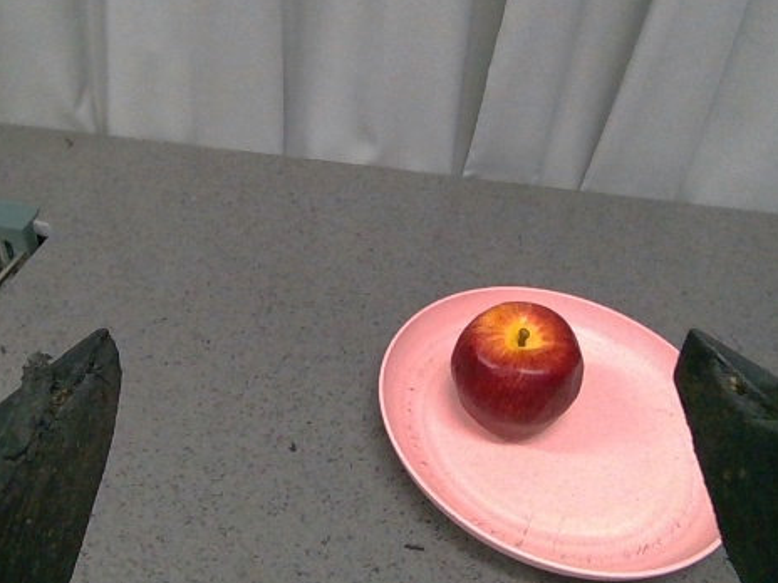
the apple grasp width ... 8.4 centimetres
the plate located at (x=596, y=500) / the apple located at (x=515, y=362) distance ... 9.6 centimetres
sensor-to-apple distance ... 39.8 centimetres
